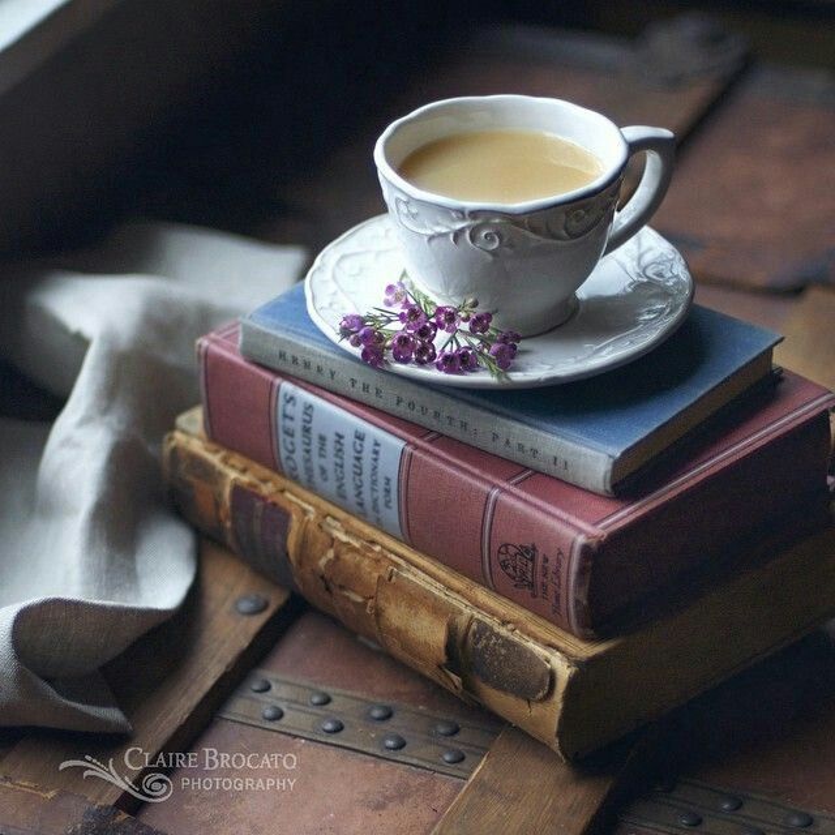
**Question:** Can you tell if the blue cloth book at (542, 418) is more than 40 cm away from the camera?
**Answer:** Yep.

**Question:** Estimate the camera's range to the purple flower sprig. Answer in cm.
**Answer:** I'd say 82.5 cm.

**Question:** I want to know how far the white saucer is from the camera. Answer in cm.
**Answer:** The depth is 83.1 cm.

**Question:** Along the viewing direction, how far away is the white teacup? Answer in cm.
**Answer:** Close to 80.5 cm.

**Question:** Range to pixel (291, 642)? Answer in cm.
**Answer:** About 90.9 cm.

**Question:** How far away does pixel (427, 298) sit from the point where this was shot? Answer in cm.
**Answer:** 84.2 cm.

